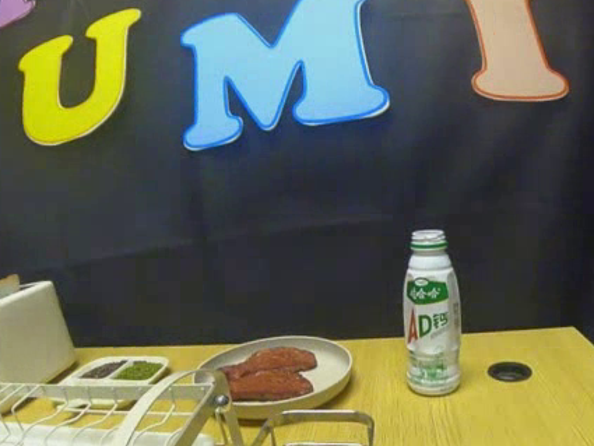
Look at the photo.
Question: In this photo, does pixel <419, 245> lie less than 300 mm from the point the shot was taken from?
Answer: No.

Question: In terms of depth, which comes first from the camera: pixel <190, 295> or pixel <447, 332>?
Answer: Pixel <447, 332>.

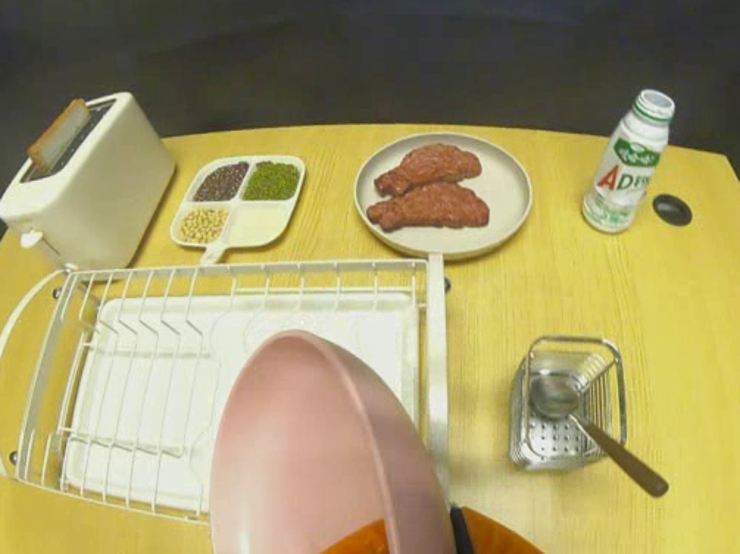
Question: In this photo, does the pink plate at <317, 470> lie less than 470 mm from the point the shot was taken from?
Answer: Yes.

Question: In terms of depth, which comes first from the camera: the basket at <567, 404> or the dish rack at <140, 369>?
Answer: The basket.

